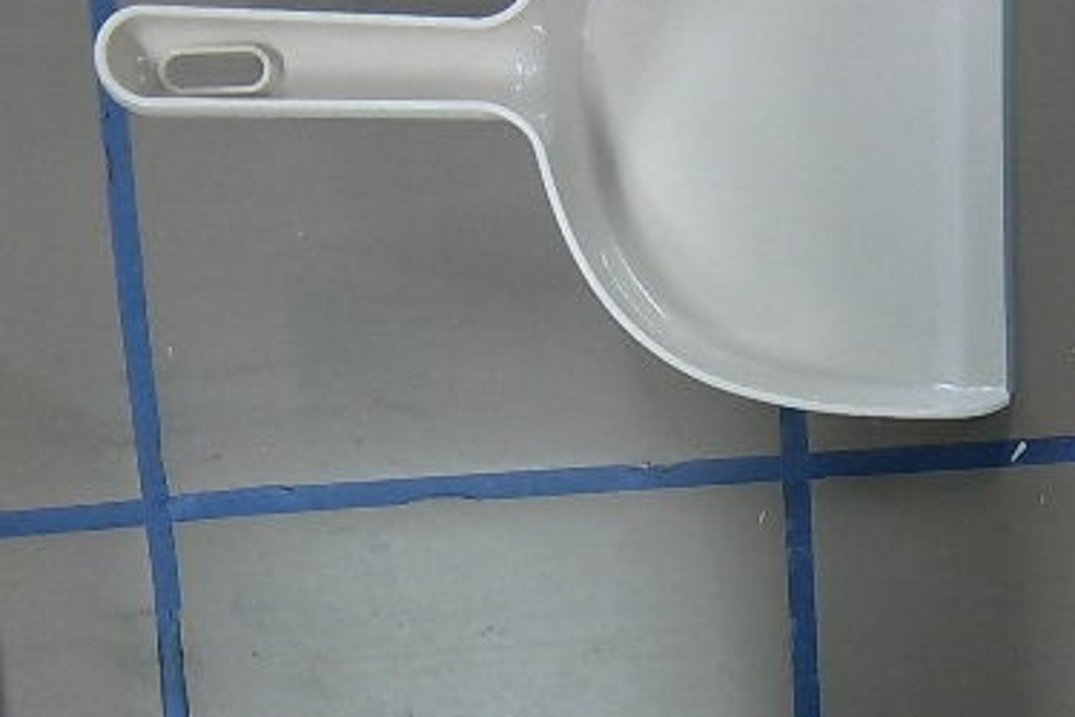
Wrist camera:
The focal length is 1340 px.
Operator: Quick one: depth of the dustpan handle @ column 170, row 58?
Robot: 397 mm
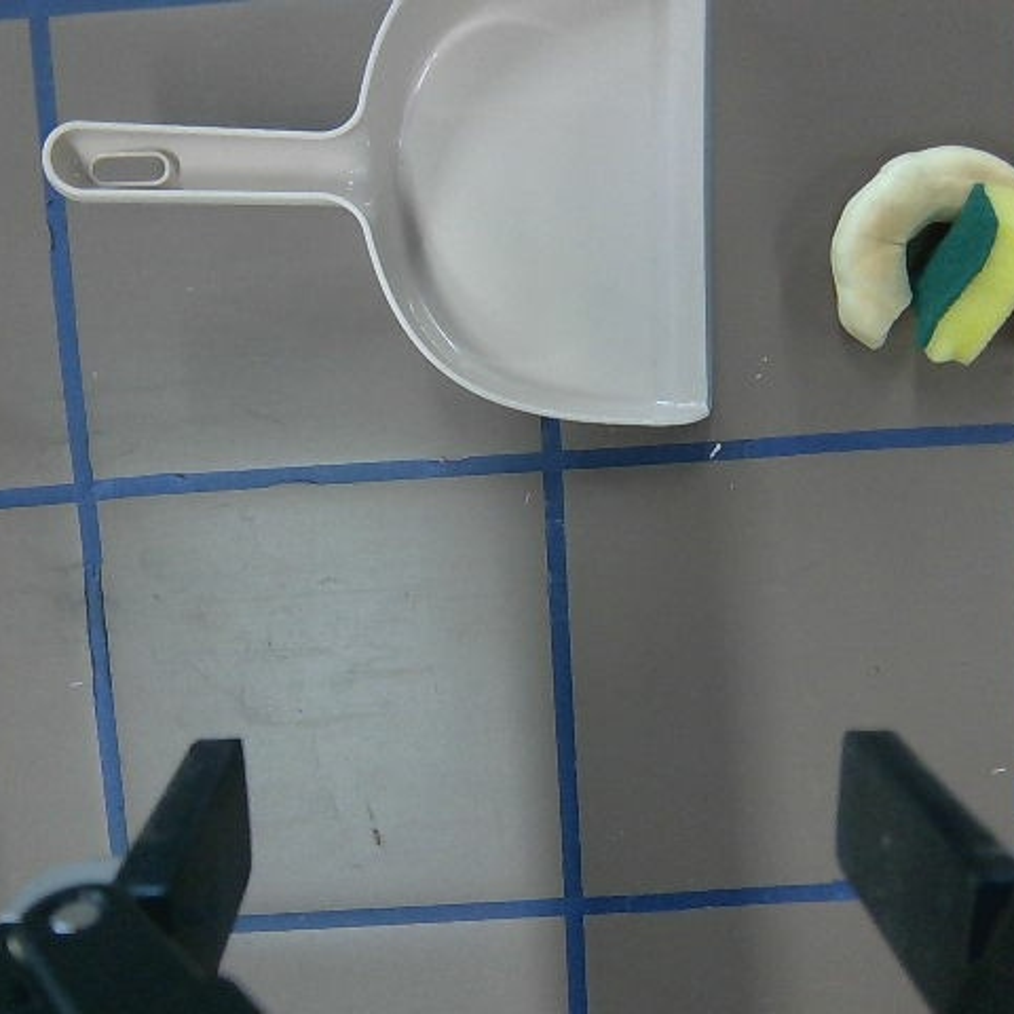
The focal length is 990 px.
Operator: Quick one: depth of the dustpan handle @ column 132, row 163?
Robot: 410 mm
